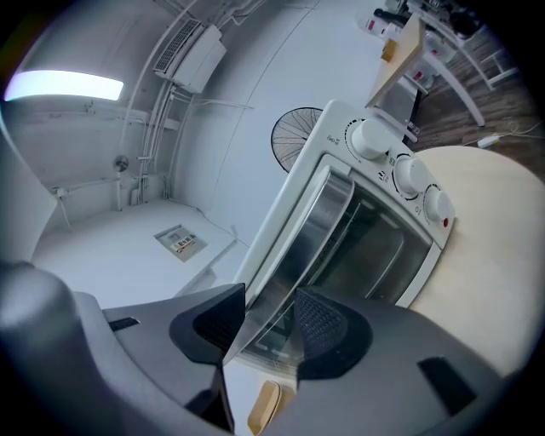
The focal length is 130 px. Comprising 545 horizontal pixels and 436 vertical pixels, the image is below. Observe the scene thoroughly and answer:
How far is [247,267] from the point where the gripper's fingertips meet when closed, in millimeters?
37

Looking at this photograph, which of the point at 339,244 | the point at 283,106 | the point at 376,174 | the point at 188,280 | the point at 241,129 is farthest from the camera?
the point at 241,129

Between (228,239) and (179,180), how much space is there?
4.544 feet

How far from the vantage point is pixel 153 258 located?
1.006 meters

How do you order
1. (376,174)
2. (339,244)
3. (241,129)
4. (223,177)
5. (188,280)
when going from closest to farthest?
(376,174), (339,244), (188,280), (241,129), (223,177)

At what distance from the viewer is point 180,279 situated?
98.9cm

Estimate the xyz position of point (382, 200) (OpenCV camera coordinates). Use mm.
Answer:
(125, -23, 115)

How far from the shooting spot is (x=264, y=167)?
5.066ft

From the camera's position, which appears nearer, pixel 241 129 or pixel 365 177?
pixel 365 177

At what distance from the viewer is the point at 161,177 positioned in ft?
5.507

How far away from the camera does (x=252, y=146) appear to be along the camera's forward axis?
4.944 ft

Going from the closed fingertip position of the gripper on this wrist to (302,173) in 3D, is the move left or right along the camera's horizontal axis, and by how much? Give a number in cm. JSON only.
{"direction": "right", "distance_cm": 3.9}

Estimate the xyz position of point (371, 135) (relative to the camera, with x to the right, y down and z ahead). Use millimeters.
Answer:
(97, -81, 90)

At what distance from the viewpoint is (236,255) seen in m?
1.663

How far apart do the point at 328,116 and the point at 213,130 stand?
2.086 meters

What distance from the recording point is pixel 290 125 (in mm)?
932

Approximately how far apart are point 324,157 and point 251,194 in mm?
1630

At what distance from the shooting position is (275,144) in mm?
1016

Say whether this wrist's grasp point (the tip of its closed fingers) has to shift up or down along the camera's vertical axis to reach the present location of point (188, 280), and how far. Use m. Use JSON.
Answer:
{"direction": "down", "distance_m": 0.510}

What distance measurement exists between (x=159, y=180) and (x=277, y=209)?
2478mm

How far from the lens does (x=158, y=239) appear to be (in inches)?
48.09

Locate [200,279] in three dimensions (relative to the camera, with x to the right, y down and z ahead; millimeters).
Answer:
(-742, 630, 1206)

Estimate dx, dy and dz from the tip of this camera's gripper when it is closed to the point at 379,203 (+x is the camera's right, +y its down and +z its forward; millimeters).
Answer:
(137, -73, 19)

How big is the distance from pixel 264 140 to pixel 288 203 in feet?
5.429

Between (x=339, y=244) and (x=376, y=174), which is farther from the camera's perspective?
(x=339, y=244)

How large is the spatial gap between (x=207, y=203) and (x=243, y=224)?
710 mm

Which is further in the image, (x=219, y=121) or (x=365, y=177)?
(x=219, y=121)
